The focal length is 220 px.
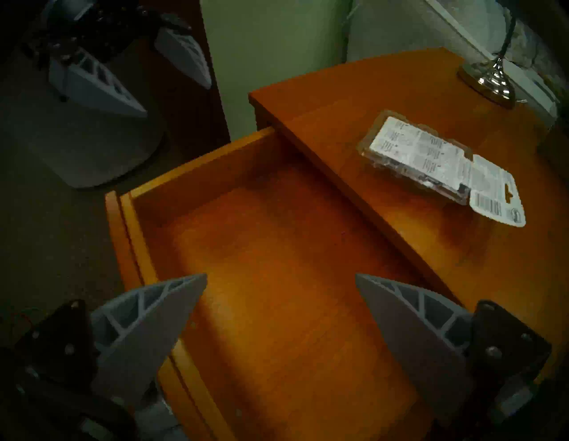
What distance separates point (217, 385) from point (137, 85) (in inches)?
42.40

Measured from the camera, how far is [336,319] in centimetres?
24.7

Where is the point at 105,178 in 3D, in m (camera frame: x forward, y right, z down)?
(0.960, -0.864, -0.199)

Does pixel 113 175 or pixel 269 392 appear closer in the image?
pixel 269 392

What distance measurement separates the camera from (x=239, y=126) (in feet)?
2.561

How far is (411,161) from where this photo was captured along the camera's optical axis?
0.195 metres

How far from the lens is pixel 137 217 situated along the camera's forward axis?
0.774 ft

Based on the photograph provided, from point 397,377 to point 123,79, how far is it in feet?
3.828

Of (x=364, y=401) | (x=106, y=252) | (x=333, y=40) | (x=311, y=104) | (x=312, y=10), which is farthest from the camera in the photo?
(x=106, y=252)

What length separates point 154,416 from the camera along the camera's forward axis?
1.336 ft

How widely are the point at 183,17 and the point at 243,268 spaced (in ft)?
1.898

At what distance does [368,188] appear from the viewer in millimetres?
217

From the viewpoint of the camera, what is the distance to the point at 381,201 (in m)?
0.209

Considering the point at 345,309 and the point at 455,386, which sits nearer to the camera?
the point at 455,386

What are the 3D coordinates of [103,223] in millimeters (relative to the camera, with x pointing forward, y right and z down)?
(904, -819, 23)

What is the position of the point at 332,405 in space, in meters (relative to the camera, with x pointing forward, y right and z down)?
(0.201, 0.055, 0.198)

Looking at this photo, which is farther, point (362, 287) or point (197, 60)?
point (197, 60)

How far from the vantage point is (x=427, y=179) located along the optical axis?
18.8 cm

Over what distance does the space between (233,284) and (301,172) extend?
0.209 m

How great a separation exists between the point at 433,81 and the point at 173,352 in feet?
1.843

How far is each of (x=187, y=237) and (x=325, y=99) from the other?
0.919 feet

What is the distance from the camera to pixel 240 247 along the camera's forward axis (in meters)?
0.296

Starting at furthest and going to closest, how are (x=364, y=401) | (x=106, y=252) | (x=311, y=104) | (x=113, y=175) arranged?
(x=113, y=175)
(x=106, y=252)
(x=311, y=104)
(x=364, y=401)
